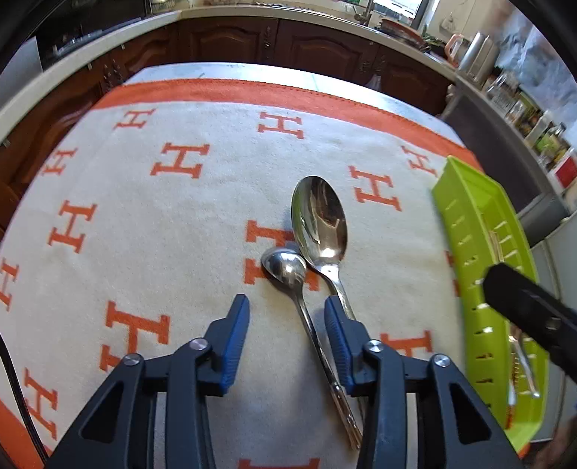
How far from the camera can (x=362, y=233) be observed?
0.169 metres

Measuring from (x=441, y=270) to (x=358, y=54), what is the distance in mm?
848

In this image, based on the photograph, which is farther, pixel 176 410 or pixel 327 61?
pixel 327 61

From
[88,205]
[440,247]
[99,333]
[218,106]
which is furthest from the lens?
[218,106]

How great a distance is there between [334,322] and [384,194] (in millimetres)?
143

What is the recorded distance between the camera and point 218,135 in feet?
0.653

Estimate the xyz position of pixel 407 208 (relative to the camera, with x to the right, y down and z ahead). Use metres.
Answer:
(0.111, -0.025, 0.195)

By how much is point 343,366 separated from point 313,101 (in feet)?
0.980

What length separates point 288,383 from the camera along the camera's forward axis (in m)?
0.108

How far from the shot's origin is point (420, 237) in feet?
0.593

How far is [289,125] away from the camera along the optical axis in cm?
22.7

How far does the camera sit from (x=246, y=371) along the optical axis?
10.7 cm

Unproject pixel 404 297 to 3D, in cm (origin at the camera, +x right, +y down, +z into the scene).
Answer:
(8.4, 4.5, 14.8)

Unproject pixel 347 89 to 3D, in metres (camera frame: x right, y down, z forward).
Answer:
(0.104, -0.253, 0.333)

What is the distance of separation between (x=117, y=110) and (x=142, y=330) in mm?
285

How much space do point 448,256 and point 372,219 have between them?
0.088m

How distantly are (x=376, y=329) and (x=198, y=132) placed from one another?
0.745ft

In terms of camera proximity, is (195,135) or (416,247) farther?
(195,135)

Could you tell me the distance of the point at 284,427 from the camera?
93 mm

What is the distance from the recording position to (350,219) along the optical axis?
17.4 cm

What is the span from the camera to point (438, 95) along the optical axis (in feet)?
2.312

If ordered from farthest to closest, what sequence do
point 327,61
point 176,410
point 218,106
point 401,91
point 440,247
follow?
point 401,91 → point 327,61 → point 218,106 → point 440,247 → point 176,410

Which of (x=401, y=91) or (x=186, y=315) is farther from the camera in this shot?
(x=401, y=91)
